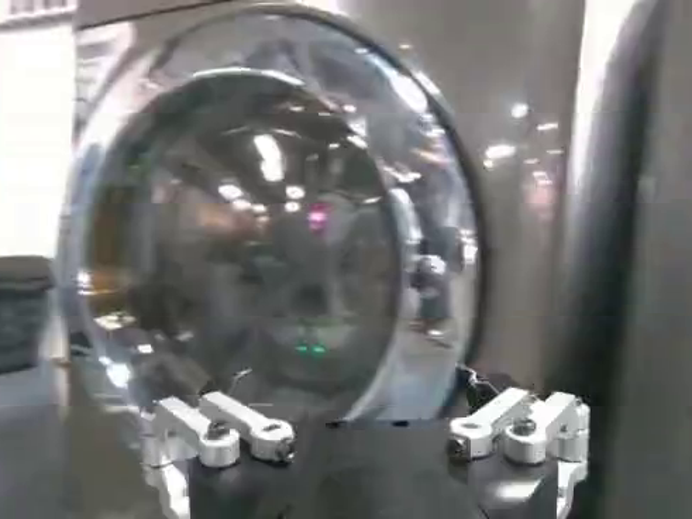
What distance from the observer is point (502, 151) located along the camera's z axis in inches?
17.80

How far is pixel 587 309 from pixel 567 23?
25.9 cm

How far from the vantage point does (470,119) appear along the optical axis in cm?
46.0

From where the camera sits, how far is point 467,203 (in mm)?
444

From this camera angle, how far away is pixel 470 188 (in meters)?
0.443

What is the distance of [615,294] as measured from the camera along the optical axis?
0.434m

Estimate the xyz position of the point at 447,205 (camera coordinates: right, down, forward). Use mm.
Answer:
(97, -52, 449)

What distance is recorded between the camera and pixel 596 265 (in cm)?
43.8

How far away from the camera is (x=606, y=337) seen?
44.0cm

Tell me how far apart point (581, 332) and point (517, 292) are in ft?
0.227

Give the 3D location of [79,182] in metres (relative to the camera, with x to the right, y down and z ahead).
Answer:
(-0.327, -0.094, 0.565)

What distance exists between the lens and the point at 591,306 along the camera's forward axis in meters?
0.443

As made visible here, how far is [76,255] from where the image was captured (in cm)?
56.8

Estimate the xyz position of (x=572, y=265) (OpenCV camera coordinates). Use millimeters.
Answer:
(212, 6, 439)
